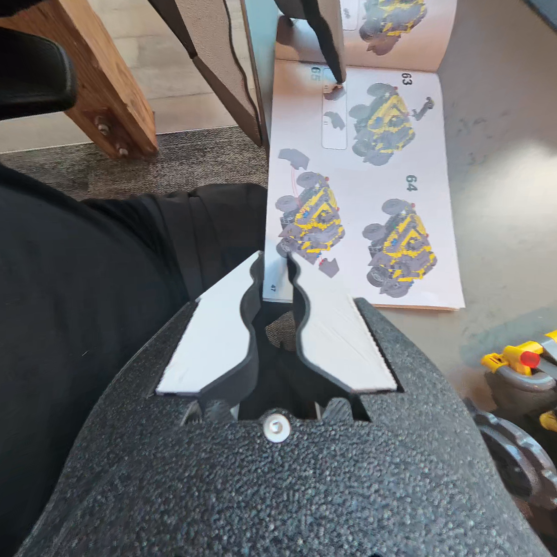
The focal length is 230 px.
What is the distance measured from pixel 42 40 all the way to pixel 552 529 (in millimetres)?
510

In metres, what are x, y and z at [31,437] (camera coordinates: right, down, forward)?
(-0.108, 0.069, 0.102)

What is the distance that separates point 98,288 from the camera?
15.0 centimetres

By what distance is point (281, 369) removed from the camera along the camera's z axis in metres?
0.272

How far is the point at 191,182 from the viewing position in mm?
888

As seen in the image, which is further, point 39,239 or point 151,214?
point 151,214

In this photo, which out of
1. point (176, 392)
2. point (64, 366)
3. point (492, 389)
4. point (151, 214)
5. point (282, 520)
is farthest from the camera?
point (151, 214)

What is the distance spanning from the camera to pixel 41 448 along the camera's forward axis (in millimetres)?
104

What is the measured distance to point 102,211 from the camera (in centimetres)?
25.0

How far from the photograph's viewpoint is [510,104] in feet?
0.597

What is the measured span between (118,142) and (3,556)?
1.033 m

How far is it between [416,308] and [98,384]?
194 mm

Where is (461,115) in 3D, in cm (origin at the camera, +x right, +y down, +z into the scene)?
(14.0, -12.5, 17.9)

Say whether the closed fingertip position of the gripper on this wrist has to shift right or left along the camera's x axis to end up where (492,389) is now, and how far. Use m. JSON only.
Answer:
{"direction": "right", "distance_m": 0.132}

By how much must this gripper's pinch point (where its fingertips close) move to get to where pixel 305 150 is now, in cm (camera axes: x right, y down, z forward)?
(2.0, -7.9, 1.6)

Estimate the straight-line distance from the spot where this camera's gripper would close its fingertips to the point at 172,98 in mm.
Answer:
1162

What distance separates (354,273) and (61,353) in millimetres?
170

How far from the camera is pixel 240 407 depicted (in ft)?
0.769

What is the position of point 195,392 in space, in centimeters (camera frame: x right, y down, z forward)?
(-2.2, 3.1, 6.3)

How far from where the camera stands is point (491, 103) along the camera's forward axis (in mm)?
182

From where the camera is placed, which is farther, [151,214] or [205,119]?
[205,119]

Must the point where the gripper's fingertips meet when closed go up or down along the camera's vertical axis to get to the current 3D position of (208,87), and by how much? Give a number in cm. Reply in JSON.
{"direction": "up", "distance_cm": 78.2}

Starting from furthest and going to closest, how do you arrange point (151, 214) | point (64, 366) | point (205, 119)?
point (205, 119) → point (151, 214) → point (64, 366)

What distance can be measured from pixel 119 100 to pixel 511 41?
2.922 feet

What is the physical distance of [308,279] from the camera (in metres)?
0.109

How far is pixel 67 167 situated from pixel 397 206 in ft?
3.921

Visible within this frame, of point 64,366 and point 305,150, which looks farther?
point 305,150
